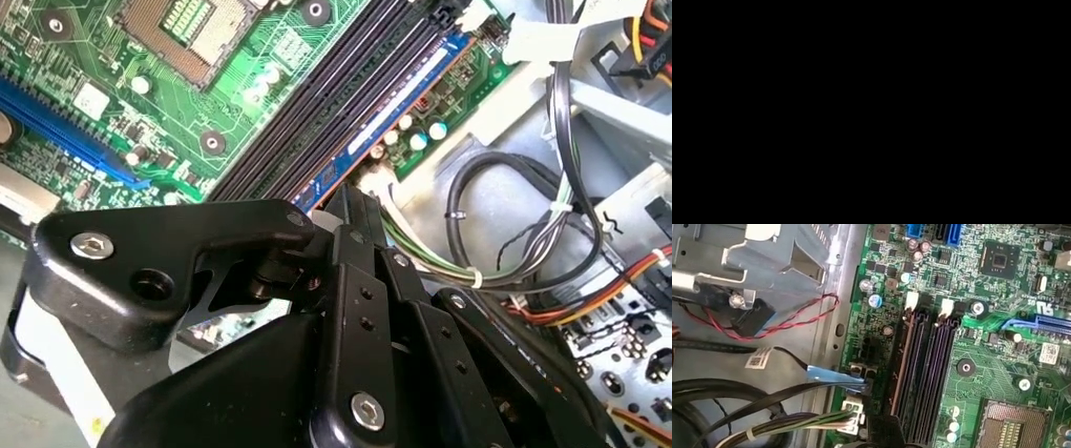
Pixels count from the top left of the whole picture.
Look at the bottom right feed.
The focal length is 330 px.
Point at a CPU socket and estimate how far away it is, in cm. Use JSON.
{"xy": [1007, 431], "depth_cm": 21.3}
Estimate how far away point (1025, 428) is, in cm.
21.1
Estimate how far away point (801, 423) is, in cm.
16.3
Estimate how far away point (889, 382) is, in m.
0.205
